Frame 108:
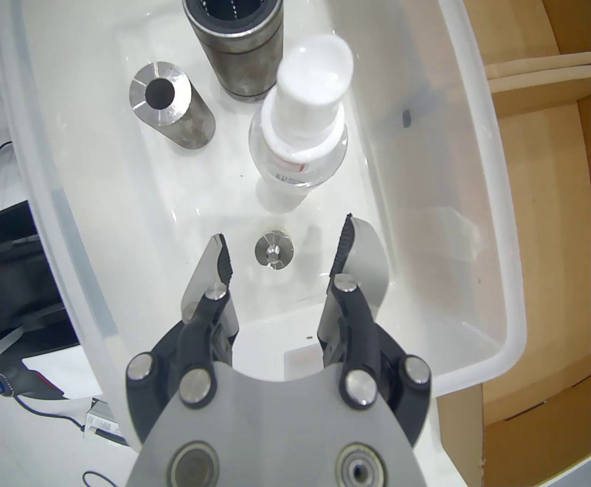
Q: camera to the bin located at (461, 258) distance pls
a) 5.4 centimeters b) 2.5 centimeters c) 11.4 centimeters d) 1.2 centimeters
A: c
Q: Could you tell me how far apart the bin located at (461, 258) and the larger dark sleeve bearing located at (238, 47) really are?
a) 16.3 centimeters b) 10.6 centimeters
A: a
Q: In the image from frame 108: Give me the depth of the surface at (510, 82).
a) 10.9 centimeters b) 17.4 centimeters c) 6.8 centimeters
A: a
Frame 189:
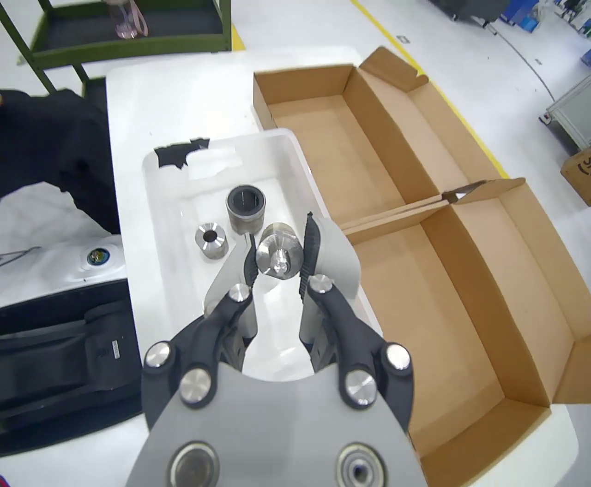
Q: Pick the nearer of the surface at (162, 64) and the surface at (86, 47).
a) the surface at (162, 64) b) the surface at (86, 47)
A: a
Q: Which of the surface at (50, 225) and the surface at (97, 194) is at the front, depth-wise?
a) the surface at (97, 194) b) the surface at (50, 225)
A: a
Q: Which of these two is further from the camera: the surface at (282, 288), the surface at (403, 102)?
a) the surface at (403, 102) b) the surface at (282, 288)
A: a
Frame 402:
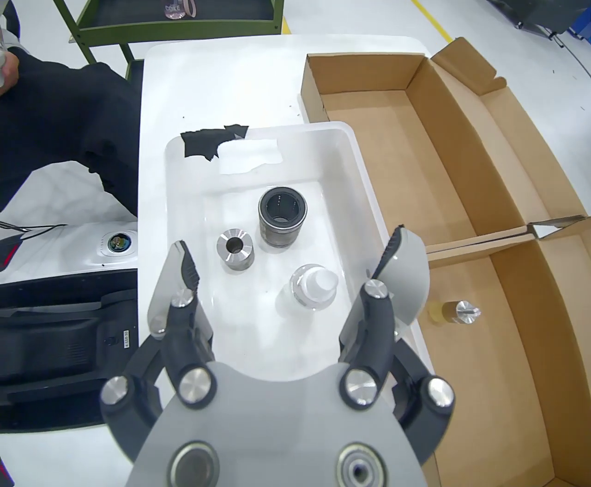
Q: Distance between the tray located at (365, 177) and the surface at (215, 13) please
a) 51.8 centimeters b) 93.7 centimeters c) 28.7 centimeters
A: b
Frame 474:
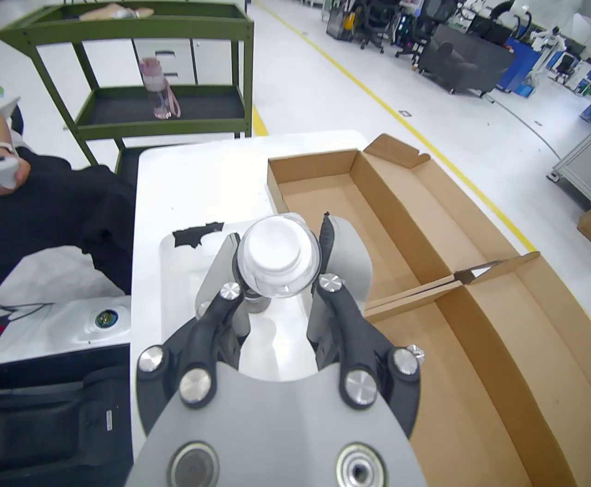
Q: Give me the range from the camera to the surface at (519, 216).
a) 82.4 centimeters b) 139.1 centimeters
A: b
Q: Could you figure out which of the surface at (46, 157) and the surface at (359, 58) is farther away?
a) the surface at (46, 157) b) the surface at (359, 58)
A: b
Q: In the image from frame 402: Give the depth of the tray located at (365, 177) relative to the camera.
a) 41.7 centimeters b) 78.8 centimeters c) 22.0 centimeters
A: c
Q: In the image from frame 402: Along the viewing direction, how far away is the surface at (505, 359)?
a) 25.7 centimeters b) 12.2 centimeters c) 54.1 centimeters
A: a
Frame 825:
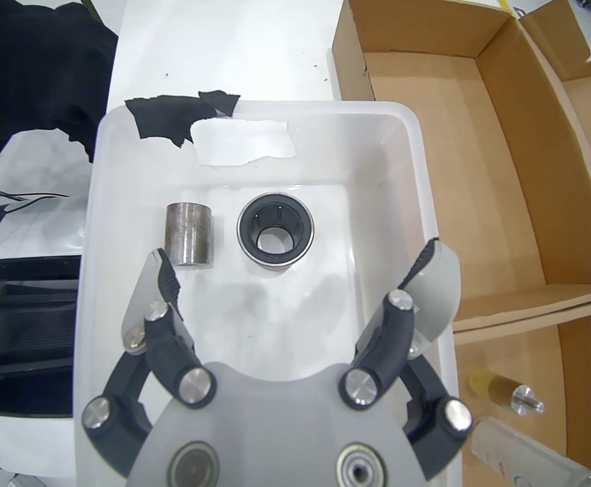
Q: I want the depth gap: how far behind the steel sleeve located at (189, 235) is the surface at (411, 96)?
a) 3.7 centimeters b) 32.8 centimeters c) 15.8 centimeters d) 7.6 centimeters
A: d
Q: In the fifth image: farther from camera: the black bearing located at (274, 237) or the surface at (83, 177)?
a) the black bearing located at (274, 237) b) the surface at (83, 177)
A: b
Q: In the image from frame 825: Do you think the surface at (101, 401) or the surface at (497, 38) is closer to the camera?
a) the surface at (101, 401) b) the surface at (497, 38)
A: a
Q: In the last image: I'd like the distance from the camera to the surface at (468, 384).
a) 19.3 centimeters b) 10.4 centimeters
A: a
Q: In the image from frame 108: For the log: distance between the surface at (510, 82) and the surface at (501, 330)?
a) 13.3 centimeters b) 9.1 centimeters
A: a
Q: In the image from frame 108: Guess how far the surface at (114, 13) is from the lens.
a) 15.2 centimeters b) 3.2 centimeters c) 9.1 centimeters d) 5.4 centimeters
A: a
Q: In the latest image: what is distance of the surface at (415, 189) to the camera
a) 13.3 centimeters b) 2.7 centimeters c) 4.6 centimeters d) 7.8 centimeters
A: a
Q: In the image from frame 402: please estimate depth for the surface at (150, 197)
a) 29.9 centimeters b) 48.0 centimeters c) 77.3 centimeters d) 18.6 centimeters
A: a
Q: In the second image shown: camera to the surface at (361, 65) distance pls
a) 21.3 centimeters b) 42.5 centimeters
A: b
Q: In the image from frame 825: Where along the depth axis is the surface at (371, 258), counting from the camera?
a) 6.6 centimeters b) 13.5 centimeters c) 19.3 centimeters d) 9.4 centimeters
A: c
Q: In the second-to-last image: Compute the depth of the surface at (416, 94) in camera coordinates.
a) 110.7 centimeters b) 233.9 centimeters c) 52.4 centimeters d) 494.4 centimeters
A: b
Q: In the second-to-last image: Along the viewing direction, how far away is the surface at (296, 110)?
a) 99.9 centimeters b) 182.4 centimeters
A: b
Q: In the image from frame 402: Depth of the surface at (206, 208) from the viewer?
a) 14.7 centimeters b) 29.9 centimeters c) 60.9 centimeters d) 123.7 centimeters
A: b
